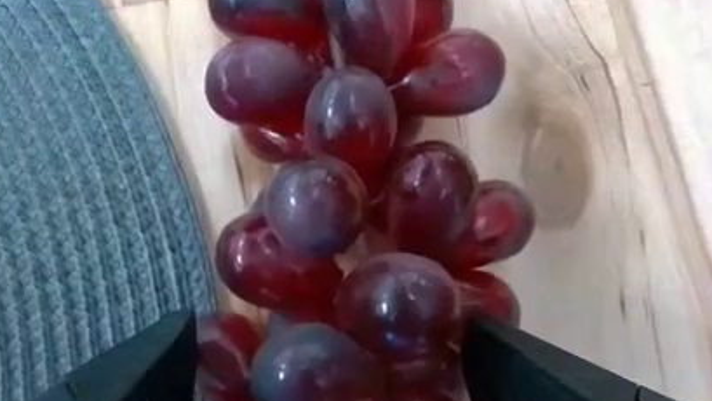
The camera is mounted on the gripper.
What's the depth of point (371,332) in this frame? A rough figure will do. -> 9 cm
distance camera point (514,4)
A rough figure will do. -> 14 cm
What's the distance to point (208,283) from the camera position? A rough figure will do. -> 12 cm
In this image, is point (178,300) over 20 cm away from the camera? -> nope
